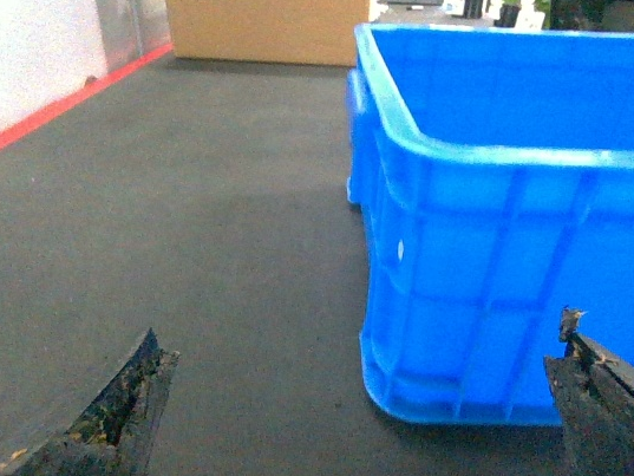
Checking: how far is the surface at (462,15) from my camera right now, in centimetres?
Estimated at 232.7cm.
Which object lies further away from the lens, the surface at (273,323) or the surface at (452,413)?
The surface at (273,323) is the farther one.
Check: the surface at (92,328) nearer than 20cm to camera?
no
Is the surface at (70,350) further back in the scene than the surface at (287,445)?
yes
